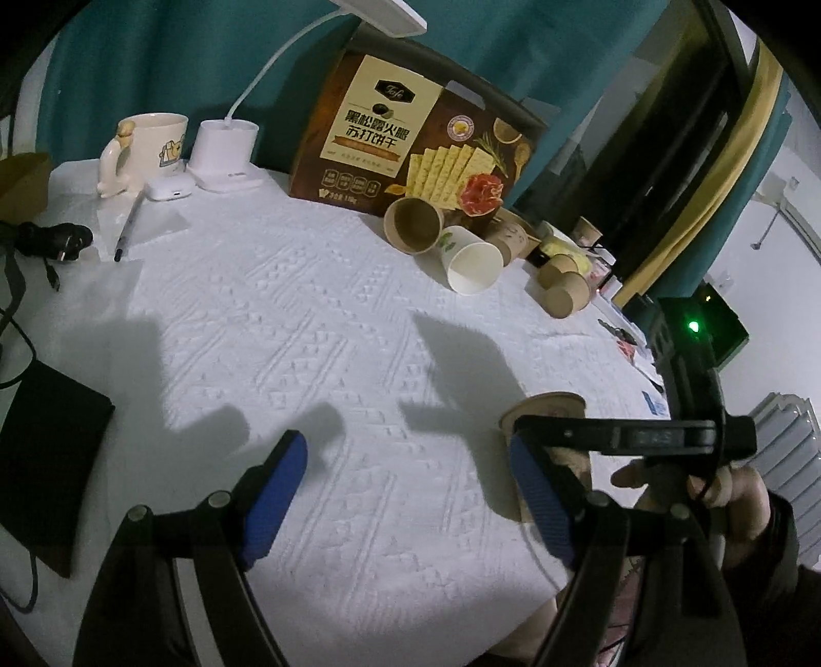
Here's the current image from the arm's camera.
Edge to edge, the cup @ (471, 262) spans 0.085 m.
The cup @ (471, 262) and the lamp @ (220, 165) are 0.349 m apart.
Looking through the camera, the cup @ (471, 262) is about 0.363 m away.
